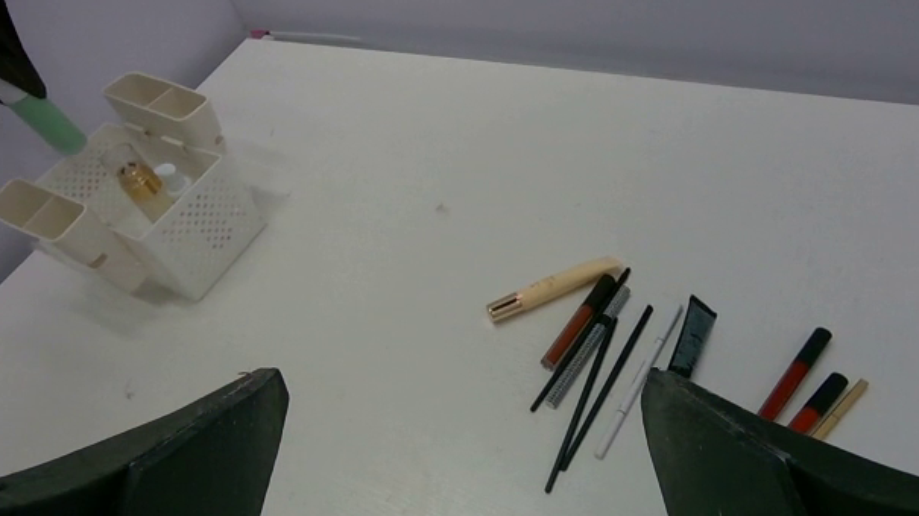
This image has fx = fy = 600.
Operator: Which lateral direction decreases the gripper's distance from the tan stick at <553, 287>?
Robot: right
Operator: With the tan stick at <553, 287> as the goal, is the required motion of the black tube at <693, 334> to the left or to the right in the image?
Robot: left
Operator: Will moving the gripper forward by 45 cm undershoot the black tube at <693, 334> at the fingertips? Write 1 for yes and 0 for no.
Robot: 0
